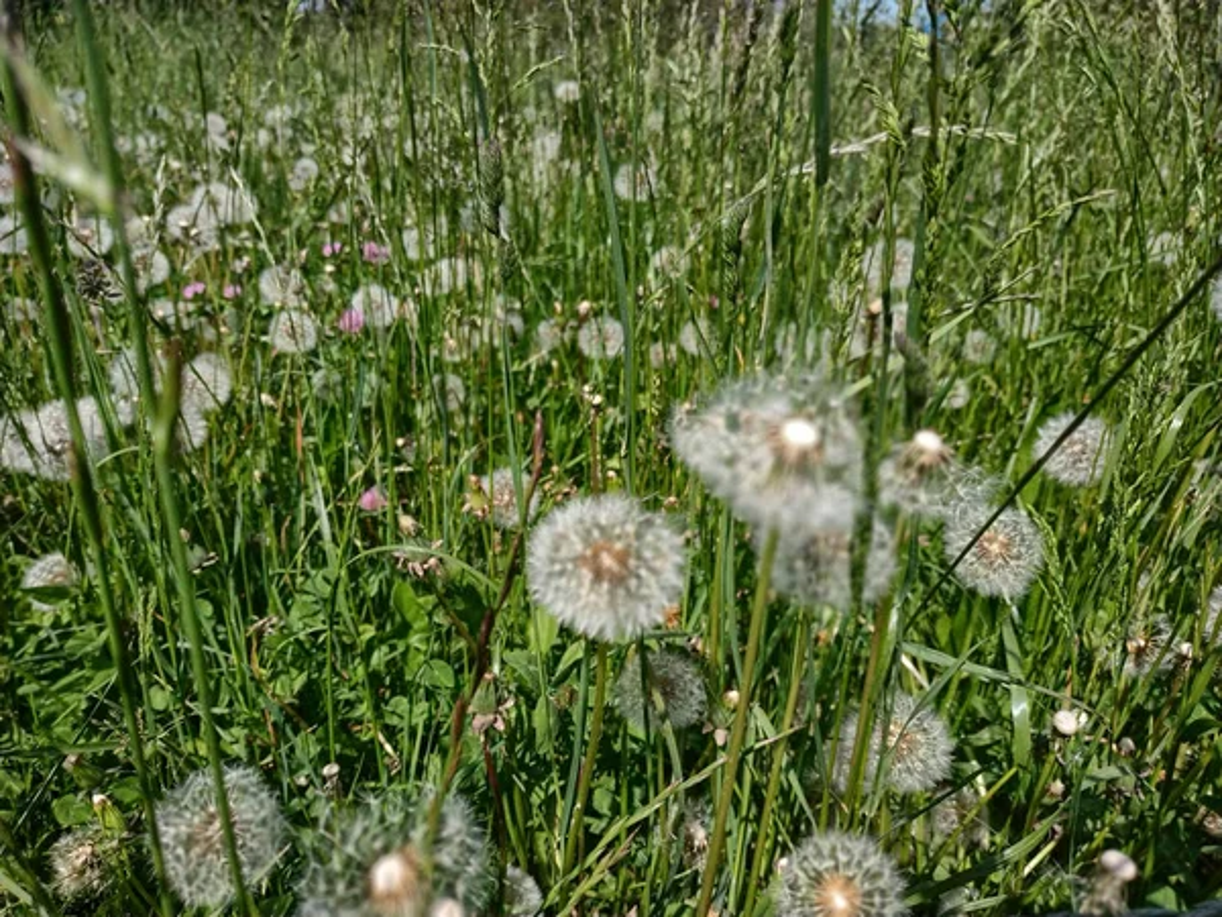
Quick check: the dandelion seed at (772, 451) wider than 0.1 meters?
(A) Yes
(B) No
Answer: (B) No
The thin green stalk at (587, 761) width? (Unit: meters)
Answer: 0.003 meters.
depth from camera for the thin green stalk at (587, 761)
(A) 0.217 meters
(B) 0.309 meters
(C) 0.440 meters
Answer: (C) 0.440 meters
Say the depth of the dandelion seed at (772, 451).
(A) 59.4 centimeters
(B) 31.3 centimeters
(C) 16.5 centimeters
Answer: (B) 31.3 centimeters
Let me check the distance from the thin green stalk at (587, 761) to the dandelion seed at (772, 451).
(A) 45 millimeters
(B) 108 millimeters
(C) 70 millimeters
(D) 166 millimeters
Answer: (D) 166 millimeters
